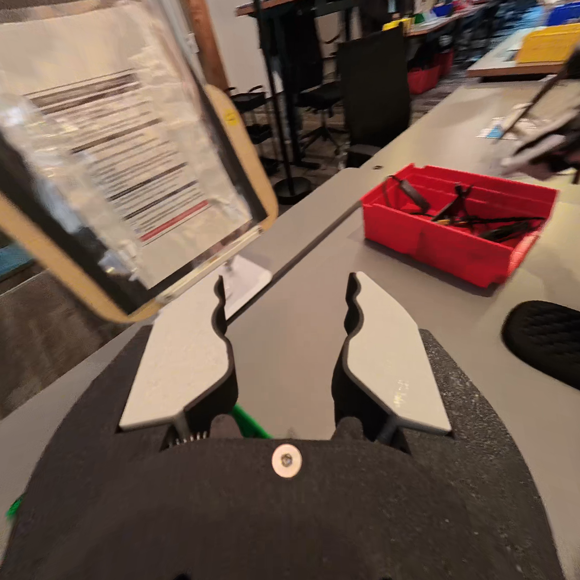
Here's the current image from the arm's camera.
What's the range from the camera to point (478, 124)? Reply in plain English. The distance between the lens and point (478, 124) is 102 centimetres.
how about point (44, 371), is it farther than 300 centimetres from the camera No.
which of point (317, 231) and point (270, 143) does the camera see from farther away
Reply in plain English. When point (317, 231) and point (270, 143) are compared by camera distance, the farther is point (270, 143).
